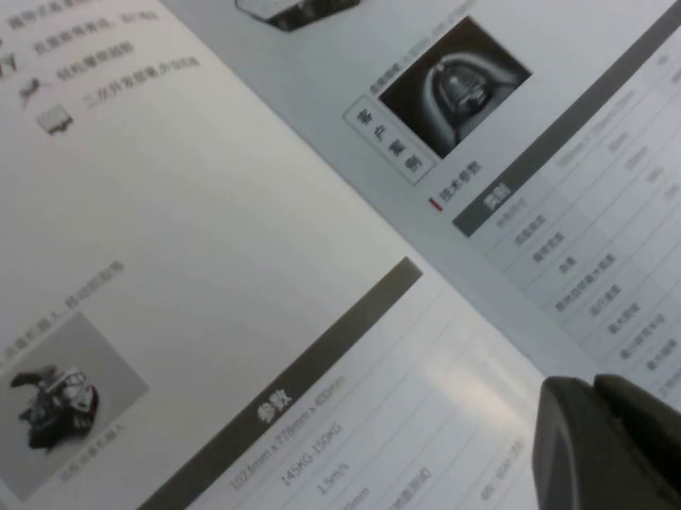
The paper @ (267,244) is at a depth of 7.1 inches.
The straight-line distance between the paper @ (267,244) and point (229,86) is 2.1 inches.
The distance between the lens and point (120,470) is 6.1 inches.
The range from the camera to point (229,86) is 7.7 inches.
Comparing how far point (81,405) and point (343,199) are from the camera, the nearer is point (81,405).
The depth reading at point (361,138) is 7.9 inches.
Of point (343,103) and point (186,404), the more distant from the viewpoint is point (343,103).
